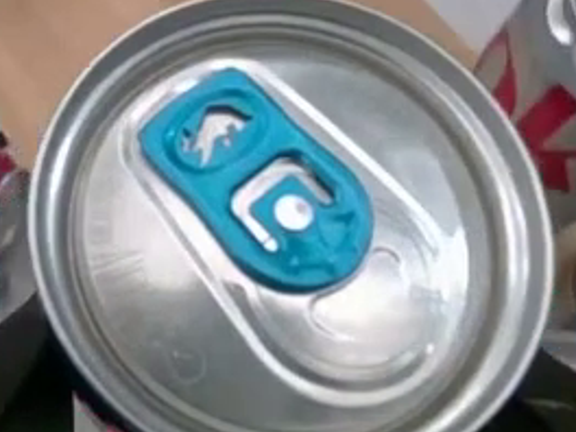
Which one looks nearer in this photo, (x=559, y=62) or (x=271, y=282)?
(x=271, y=282)

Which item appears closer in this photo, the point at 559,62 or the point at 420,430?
the point at 420,430

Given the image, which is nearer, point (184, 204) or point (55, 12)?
point (184, 204)

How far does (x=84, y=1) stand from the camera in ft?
1.048

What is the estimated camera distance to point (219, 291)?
68 millimetres

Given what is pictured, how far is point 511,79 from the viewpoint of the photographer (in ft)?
0.772

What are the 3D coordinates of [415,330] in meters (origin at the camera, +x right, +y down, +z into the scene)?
(0.012, 0.011, 0.071)

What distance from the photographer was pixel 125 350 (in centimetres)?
6.5

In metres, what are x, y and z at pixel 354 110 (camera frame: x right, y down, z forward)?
(0.007, -0.011, 0.078)

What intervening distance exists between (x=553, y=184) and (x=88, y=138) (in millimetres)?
197

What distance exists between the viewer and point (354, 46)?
8.0cm

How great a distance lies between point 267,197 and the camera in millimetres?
71

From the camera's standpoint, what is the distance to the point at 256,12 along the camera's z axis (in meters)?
0.078

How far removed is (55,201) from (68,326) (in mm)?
12

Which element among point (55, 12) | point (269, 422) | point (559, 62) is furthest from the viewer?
point (55, 12)

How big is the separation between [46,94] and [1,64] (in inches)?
1.07

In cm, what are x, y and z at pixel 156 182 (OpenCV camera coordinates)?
(-1.4, -0.3, 7.1)

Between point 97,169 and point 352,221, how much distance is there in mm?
26

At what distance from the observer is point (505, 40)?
240 mm

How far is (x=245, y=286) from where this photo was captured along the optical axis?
0.069 meters

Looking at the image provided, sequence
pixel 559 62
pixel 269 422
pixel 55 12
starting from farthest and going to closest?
pixel 55 12, pixel 559 62, pixel 269 422
